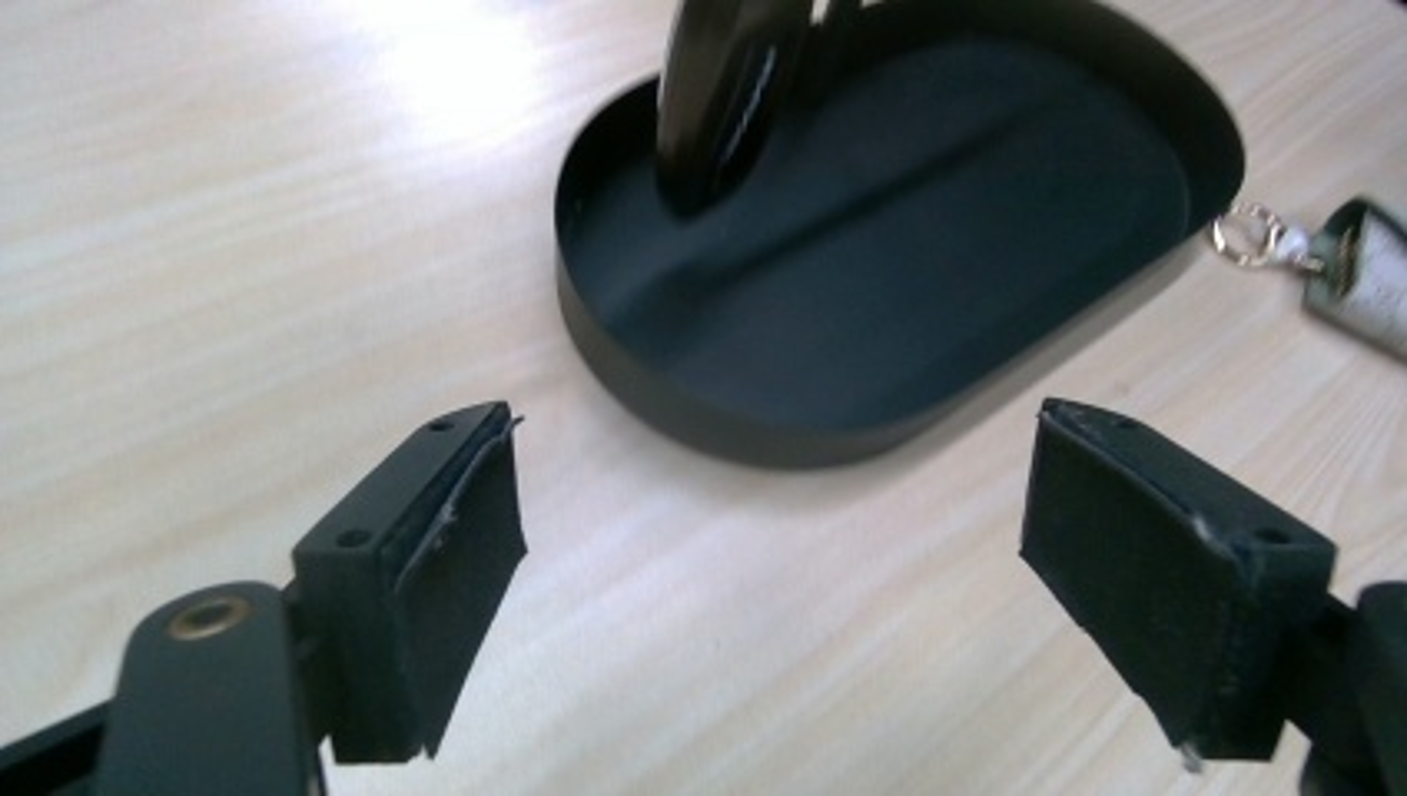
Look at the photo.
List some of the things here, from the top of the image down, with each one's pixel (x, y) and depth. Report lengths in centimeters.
1. glossy black object: [731, 64], 17.5 cm
2. glossy black object: [963, 180], 29.4 cm
3. keychain: [1355, 266], 28.0 cm

